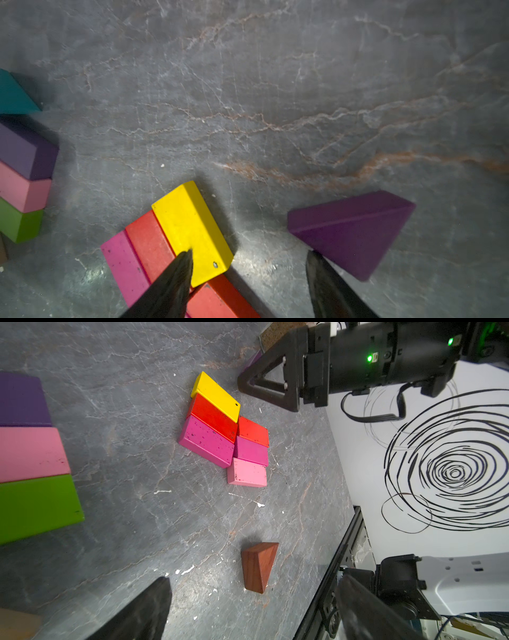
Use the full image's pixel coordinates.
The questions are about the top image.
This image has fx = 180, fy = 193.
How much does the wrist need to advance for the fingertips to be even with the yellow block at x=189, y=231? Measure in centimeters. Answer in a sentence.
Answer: To be level with the yellow block at x=189, y=231, the gripper must still advance 2.4 cm.
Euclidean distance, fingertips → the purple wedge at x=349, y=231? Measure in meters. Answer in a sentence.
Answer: The distance from the fingertips to the purple wedge at x=349, y=231 is 0.051 m.
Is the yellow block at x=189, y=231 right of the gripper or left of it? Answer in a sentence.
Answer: With the gripper as reference, the yellow block at x=189, y=231 sits to the left.
